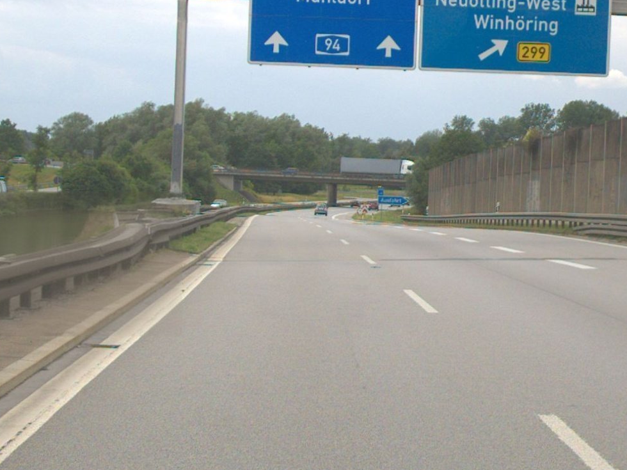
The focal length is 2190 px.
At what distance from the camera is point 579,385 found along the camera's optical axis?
17237mm

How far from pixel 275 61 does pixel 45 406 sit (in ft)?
176

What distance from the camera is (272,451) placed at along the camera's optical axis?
12764 mm

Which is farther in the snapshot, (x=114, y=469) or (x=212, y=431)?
(x=212, y=431)

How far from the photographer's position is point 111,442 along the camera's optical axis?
43.3 feet

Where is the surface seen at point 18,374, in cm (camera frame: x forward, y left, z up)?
(1647, 221, -104)

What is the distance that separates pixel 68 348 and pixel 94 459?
6.92 metres

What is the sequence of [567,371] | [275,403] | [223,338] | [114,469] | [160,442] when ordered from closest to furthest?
[114,469], [160,442], [275,403], [567,371], [223,338]

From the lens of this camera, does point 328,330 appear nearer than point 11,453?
No

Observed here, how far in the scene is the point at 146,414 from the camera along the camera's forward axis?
14666mm

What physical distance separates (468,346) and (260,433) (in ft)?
25.8

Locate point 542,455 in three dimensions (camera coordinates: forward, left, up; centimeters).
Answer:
(1259, -131, -126)

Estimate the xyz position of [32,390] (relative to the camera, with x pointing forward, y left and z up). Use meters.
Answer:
(15.82, 2.03, -1.11)

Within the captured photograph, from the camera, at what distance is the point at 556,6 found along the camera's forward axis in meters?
68.4

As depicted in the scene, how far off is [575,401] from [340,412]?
1958mm

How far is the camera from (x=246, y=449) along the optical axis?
12.8 meters

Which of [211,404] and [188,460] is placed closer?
[188,460]

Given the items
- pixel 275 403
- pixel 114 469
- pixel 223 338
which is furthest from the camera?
pixel 223 338

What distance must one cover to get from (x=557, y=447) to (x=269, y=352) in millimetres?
7160

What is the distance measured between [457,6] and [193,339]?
47438 mm

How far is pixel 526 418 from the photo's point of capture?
14.7 meters

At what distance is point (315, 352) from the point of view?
791 inches

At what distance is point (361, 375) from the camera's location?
1804 cm
